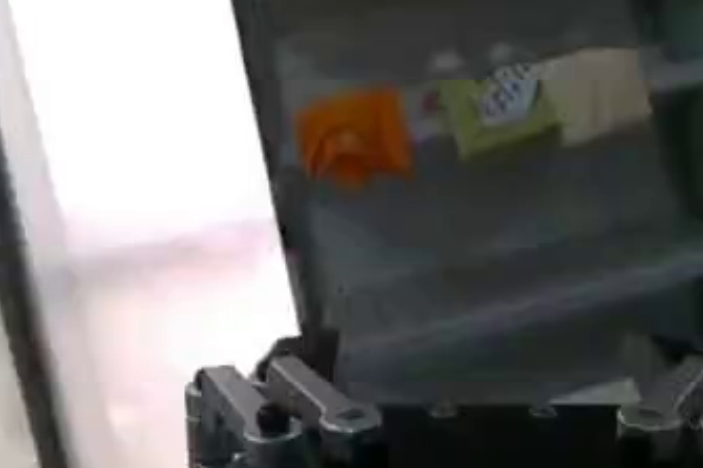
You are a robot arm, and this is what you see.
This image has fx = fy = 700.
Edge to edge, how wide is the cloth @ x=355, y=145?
7.2 inches
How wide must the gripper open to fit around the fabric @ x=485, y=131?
4.9 inches
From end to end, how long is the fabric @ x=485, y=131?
7.0 inches
